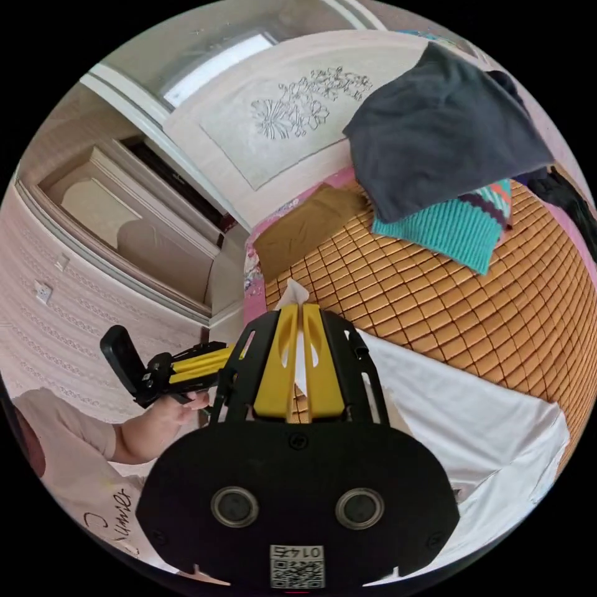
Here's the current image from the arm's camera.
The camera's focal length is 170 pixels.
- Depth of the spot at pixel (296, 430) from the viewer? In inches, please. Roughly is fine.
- About 2 inches.
